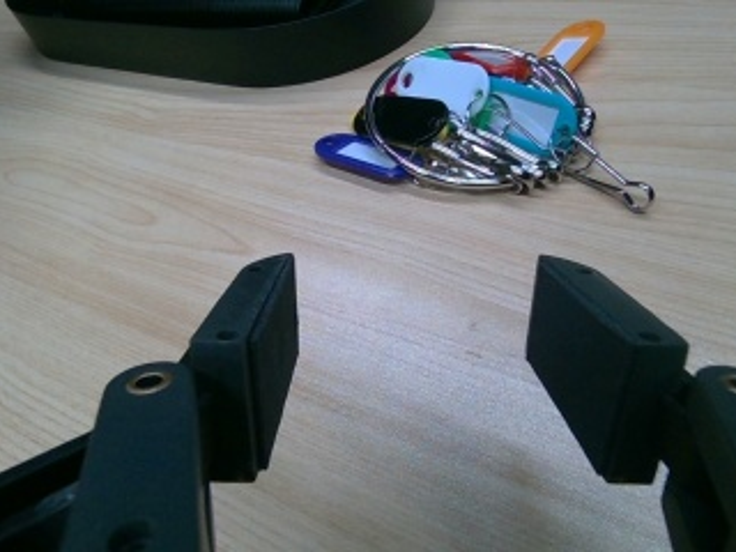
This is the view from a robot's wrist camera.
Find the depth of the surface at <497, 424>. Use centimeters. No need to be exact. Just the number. 13
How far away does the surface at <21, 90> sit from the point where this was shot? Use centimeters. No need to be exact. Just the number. 30
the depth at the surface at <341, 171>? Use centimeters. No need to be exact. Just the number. 20
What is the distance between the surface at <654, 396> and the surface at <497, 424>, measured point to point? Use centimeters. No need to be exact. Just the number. 6
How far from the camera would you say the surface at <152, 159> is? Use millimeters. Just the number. 229
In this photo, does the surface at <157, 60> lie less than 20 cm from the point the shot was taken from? no
